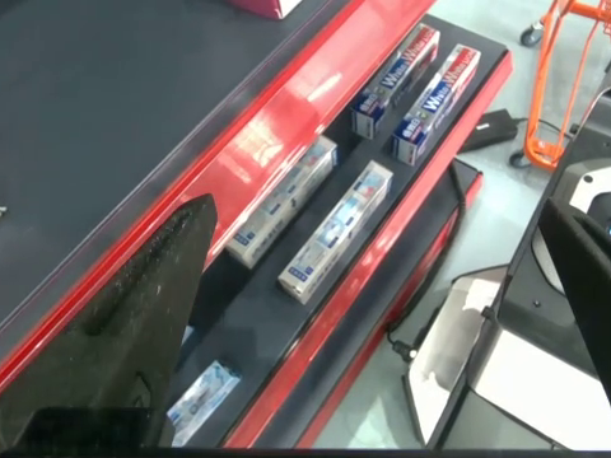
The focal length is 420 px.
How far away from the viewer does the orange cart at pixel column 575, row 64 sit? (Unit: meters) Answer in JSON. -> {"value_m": 1.294}
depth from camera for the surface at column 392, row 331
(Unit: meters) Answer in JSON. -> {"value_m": 1.052}
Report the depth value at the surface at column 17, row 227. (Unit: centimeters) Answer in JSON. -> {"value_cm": 18.9}
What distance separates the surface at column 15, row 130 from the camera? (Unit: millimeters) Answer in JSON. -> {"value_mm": 215}
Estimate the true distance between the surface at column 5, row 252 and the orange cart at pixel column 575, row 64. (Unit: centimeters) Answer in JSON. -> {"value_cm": 160.7}
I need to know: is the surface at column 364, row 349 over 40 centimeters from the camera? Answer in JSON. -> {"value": true}
